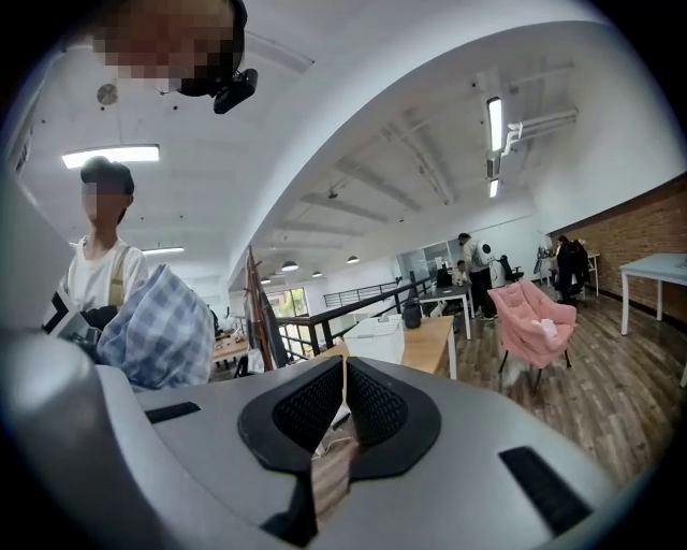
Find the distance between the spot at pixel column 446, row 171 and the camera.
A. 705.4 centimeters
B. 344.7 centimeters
B. 344.7 centimeters
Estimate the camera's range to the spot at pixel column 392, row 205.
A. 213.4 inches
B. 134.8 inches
A. 213.4 inches
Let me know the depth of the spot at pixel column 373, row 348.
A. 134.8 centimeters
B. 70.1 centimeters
B. 70.1 centimeters
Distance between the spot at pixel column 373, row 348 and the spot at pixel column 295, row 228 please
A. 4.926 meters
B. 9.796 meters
A. 4.926 meters
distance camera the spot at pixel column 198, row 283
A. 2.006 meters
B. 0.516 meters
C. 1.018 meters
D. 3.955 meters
D. 3.955 meters
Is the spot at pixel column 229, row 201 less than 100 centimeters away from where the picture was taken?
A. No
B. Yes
A. No
